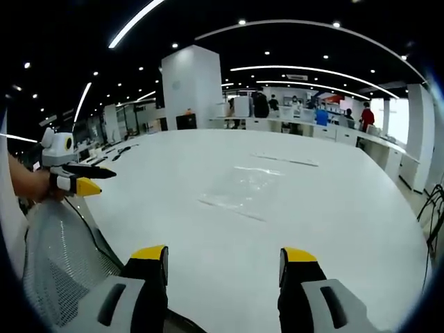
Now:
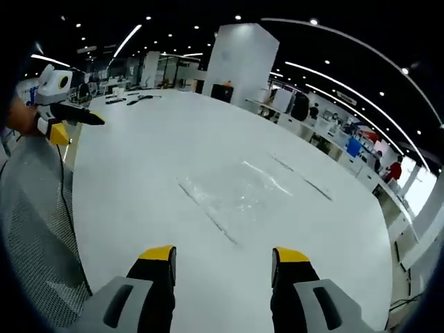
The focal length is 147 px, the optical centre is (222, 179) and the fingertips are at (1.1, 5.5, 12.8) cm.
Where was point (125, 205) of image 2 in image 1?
[163, 229]
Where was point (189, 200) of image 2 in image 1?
[212, 206]
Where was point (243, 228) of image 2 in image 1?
[260, 209]
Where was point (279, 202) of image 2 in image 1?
[278, 184]
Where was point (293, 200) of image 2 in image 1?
[288, 179]
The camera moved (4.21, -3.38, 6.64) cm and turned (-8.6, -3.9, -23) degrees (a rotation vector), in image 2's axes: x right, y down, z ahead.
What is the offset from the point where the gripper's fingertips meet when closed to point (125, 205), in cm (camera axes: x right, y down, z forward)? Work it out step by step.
Match in image 1: (163, 229)
Lens distortion: too large to triangulate
Depth ≈ 20.5 cm
Right of the camera ≈ -16.5 cm
Down from the camera ≈ 4.5 cm
Offset = (right, down, depth) - fingertips = (-16.5, 4.5, 20.5) - (1.1, 5.5, 12.8) = (-17.6, -1.0, 7.7) cm
Would the fingertips close on that exact spot? no
